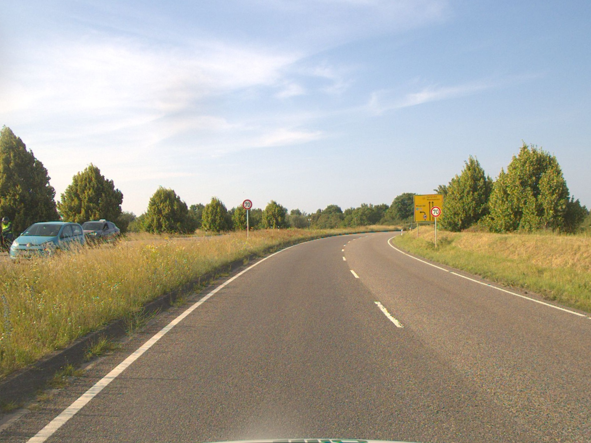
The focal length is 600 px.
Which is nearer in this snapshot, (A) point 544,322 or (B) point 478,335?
(B) point 478,335

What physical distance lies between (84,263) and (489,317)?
7.47 metres

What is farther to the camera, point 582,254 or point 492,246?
point 492,246

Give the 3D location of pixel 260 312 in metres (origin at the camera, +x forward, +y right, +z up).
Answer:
(10.59, -0.61, -1.54)

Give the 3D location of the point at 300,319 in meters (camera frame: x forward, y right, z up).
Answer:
(9.92, 0.08, -1.56)

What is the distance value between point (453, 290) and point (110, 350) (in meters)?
9.81

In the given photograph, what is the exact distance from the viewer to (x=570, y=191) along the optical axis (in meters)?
31.4

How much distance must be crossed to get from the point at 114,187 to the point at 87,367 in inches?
2538

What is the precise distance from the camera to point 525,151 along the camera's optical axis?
3316 cm

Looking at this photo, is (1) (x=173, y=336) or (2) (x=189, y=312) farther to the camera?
(2) (x=189, y=312)

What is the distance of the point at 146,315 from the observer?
9.49 m

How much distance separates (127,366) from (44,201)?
161ft

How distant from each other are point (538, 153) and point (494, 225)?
4.41 meters

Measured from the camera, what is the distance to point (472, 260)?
2419cm

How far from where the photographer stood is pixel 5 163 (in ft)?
165

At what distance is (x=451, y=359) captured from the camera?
714 centimetres

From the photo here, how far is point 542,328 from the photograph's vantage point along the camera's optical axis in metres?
9.50

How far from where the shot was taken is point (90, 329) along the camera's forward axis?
7755 millimetres

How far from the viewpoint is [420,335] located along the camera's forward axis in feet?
28.4

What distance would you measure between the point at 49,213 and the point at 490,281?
43730 mm

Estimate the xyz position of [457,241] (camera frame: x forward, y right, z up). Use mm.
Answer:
(32643, 8852, -1056)

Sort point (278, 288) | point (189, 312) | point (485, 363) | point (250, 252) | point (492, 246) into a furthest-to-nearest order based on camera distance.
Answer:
1. point (250, 252)
2. point (492, 246)
3. point (278, 288)
4. point (189, 312)
5. point (485, 363)

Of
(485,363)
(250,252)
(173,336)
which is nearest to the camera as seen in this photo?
(485,363)
